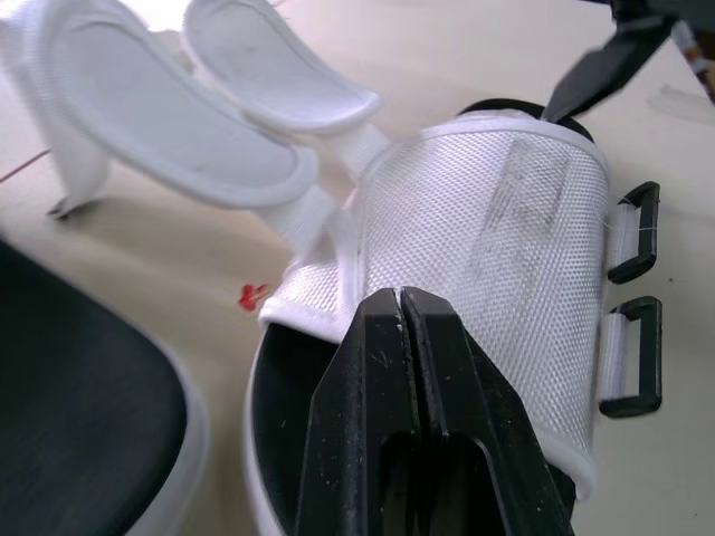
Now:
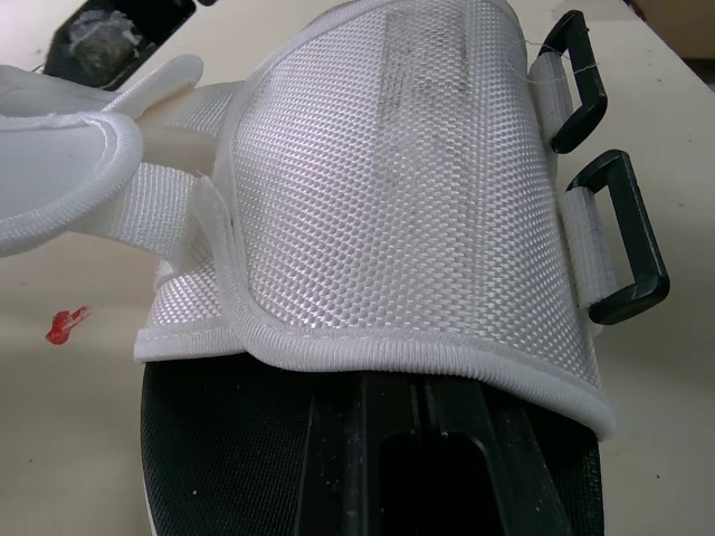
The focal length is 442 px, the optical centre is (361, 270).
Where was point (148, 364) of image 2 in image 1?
on the gripper
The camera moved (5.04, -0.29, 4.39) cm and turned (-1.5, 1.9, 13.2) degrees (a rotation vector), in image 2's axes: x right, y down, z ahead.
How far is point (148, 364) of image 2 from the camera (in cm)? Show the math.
Match in image 1: it moves with the camera, so can't triangulate
Depth ≈ 10.6 cm
